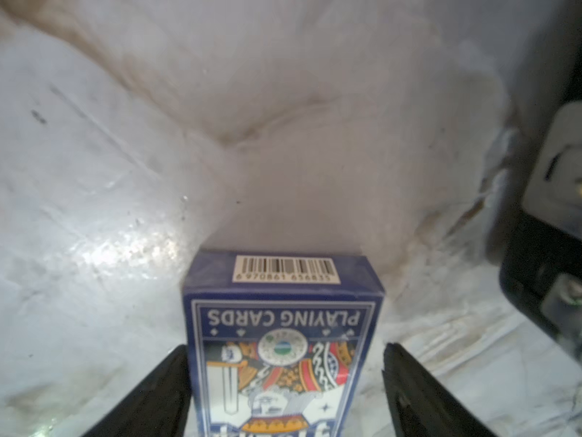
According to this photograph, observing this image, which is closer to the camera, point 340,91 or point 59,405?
point 340,91

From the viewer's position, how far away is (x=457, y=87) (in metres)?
0.07

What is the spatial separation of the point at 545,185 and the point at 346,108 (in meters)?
0.06

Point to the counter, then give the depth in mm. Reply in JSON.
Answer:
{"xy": [127, 245], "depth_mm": 79}

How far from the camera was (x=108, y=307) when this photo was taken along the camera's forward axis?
0.291 ft

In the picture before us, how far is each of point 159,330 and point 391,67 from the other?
11.5 cm

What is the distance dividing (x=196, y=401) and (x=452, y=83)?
0.391ft

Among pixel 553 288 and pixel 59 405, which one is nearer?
pixel 553 288

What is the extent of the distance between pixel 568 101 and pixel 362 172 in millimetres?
53

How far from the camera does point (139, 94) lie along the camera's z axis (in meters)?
0.06

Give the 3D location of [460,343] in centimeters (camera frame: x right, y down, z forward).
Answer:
(8.0, 5.5, 11.5)

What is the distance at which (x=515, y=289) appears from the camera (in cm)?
8.2

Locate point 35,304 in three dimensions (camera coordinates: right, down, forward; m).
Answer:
(-0.090, 0.028, 0.085)

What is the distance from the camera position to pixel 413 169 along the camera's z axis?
0.252ft

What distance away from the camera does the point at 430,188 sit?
0.08 m

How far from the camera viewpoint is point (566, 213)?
0.07m

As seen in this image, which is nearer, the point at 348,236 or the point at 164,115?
the point at 164,115

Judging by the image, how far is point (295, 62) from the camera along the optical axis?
0.202ft
